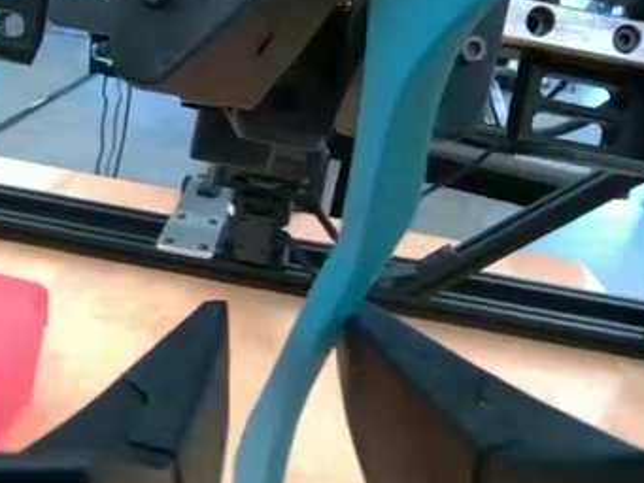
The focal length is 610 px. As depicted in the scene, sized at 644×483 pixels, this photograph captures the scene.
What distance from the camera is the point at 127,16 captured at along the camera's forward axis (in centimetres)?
10.6

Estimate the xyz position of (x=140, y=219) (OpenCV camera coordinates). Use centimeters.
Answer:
(-17.3, -2.0, 56.2)

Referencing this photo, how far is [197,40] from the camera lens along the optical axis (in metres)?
0.100

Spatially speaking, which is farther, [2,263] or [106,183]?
[106,183]

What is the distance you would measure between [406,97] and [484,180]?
75.2cm

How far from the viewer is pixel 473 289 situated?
1.903 feet

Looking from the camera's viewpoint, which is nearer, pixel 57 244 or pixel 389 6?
pixel 389 6

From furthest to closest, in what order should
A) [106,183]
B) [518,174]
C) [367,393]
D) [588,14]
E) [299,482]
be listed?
1. [518,174]
2. [106,183]
3. [299,482]
4. [588,14]
5. [367,393]

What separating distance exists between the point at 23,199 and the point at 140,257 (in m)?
0.143

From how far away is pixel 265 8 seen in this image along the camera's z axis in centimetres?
8.6

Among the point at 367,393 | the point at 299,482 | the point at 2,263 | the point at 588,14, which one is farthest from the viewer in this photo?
the point at 2,263

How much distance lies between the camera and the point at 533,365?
1.703 ft

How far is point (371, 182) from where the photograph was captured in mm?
82

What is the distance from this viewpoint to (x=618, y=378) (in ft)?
1.739

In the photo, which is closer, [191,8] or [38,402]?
[191,8]

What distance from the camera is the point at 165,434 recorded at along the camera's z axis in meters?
0.060

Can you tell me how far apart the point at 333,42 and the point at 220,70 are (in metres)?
0.042

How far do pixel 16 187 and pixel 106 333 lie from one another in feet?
0.770

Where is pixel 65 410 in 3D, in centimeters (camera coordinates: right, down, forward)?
(-15.7, 10.4, 35.9)

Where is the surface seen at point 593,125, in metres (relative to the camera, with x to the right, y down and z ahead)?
(0.064, -0.028, 0.158)

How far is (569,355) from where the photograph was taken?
0.543 meters

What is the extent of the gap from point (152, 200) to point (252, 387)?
11.53 inches

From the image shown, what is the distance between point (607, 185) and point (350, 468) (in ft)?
0.957
